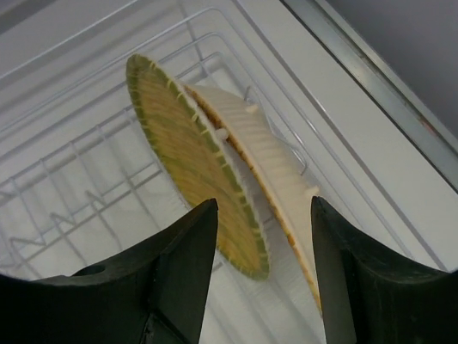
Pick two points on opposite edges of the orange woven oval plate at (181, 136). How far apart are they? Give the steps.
True span ~ 16.3 cm
Edges: (131, 57), (268, 271)
Span in pixels = sqrt((268 - 131)**2 + (271 - 57)**2) = 254 px
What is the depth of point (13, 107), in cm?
35.5
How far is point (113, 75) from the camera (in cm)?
36.7
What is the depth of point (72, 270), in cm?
31.9
